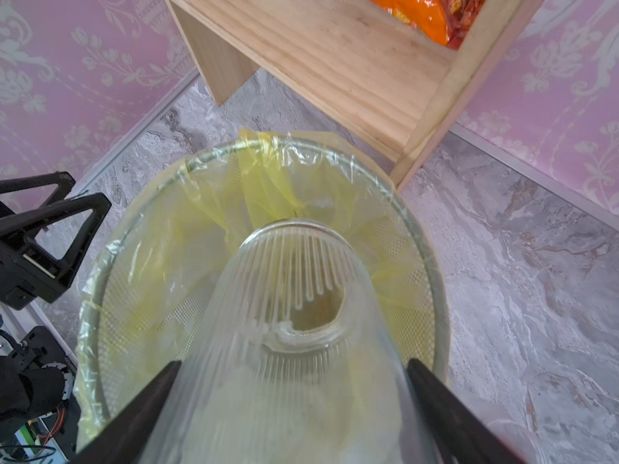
Question: What's the camera depth reading for pixel <504, 126>?
Answer: approximately 476 mm

Question: What's the camera depth reading for pixel <565, 324>?
Answer: approximately 419 mm

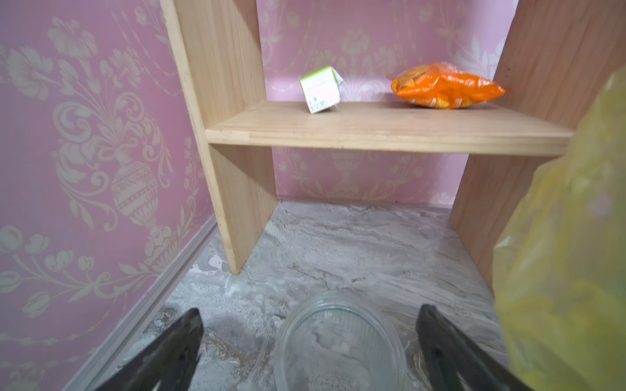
Question: What's the camera depth reading for pixel <148, 12>?
Answer: approximately 361 mm

Question: What's the camera depth reading for pixel <184, 40>?
Answer: approximately 207 mm

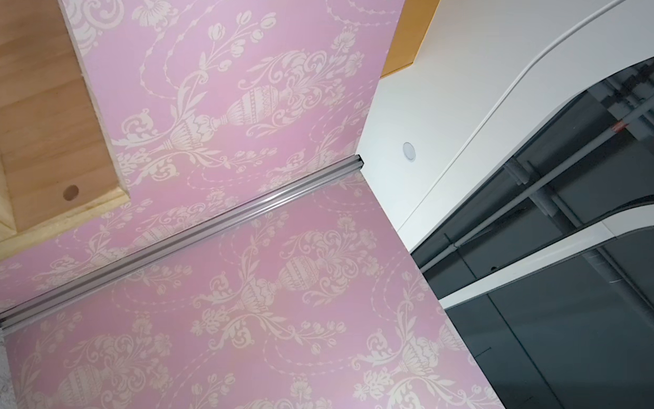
Question: What's the camera depth reading for pixel <643, 100>?
Answer: approximately 1737 mm

Question: What's the camera depth reading for pixel <291, 359>?
Answer: approximately 787 mm

